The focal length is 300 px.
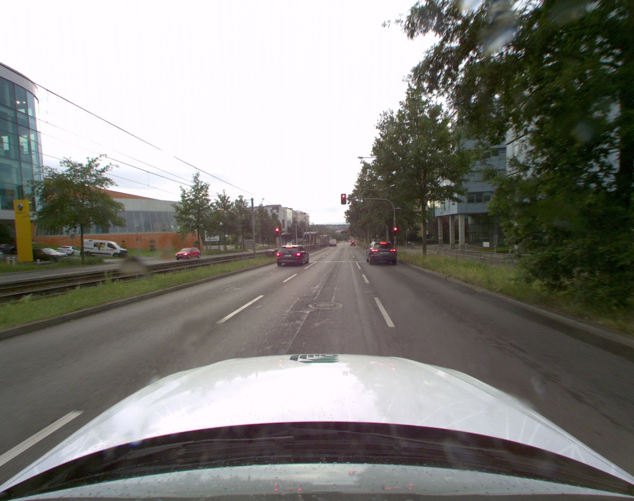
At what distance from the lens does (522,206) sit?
280 inches

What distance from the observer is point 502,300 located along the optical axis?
7.70 meters

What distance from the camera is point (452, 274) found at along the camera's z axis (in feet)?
40.1

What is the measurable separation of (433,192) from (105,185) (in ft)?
103

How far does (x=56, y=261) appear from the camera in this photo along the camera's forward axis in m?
27.2

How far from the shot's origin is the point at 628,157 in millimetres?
5682

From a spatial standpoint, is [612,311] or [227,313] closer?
[612,311]

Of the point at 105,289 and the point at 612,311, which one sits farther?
the point at 105,289

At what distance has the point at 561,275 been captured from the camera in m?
6.18

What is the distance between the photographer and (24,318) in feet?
18.2

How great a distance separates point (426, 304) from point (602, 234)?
345 centimetres

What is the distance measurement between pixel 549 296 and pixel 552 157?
3.33 meters

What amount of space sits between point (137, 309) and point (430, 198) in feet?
62.3

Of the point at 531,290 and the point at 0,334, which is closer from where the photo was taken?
the point at 0,334

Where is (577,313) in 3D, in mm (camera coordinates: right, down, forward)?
(4894, 1175, 5723)

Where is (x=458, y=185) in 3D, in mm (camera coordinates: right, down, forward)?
(9343, -4275, 19738)

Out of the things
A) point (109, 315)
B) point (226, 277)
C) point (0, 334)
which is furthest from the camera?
point (226, 277)

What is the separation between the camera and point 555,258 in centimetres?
616

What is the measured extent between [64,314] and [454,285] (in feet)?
35.7

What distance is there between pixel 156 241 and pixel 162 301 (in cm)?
6172

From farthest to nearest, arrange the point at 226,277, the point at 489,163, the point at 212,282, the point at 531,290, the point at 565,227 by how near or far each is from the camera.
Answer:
1. the point at 226,277
2. the point at 212,282
3. the point at 489,163
4. the point at 531,290
5. the point at 565,227

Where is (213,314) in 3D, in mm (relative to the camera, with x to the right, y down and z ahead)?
(-2254, 1361, 6380)

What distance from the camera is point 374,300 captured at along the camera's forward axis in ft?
25.8
